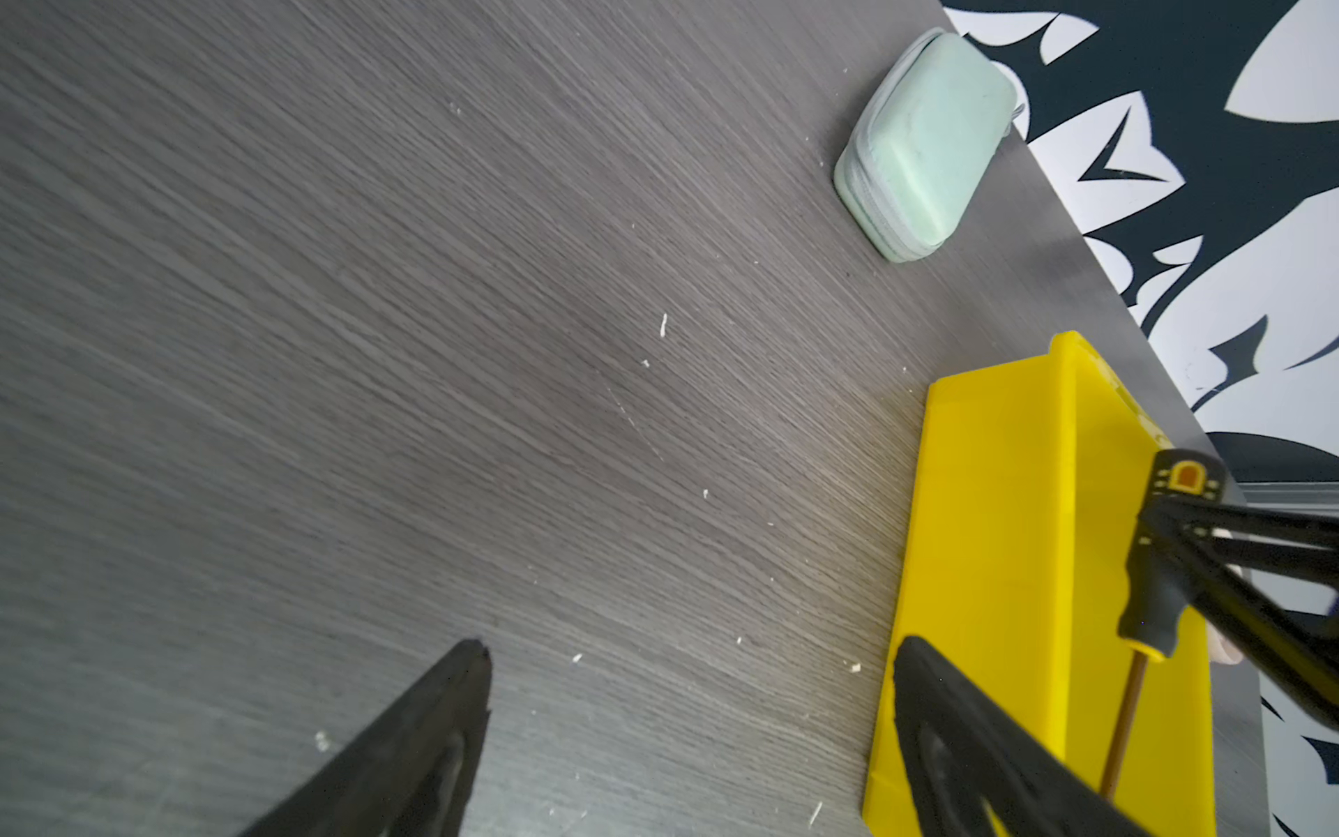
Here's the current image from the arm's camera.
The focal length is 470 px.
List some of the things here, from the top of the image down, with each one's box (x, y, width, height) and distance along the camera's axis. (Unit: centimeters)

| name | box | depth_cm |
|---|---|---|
| light green zipper case | [834, 29, 182, 233] | 23.9 |
| yellow plastic bin | [863, 332, 352, 505] | 20.9 |

